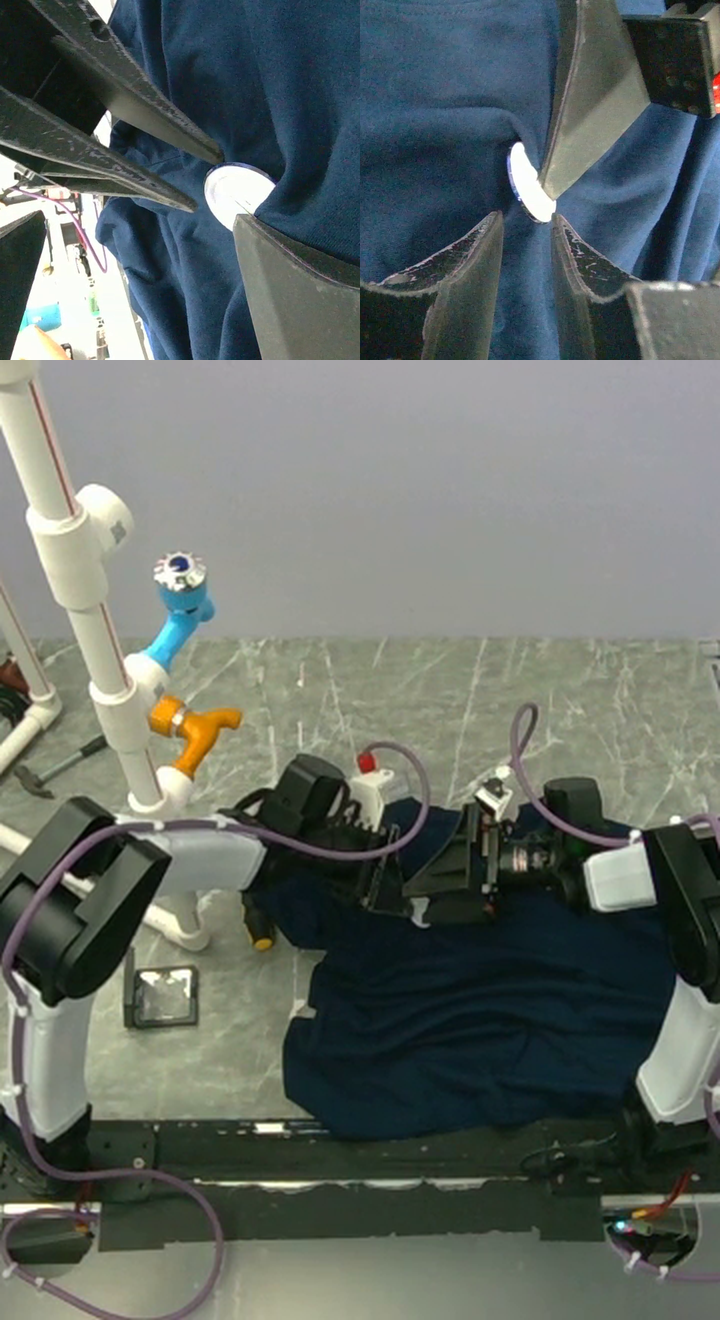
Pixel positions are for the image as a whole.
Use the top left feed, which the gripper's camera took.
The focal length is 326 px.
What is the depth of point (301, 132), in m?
0.113
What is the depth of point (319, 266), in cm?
8.3
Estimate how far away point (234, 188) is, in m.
0.141
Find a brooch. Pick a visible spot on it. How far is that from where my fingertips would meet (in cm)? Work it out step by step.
Where the fingertips would meet: pixel (138, 219), depth: about 14.9 cm
Brooch: pixel (230, 191), depth: about 14.3 cm
Ahead = object depth - fingertip depth = 14.3 - 14.9 = -0.6 cm
Right of the fingertips: about 4.1 cm
Down from the fingertips: about -1.3 cm
Total distance = sqrt(ahead^2 + right^2 + down^2) = sqrt((-0.6)^2 + 4.1^2 + (-1.3)^2) = 4.3 cm
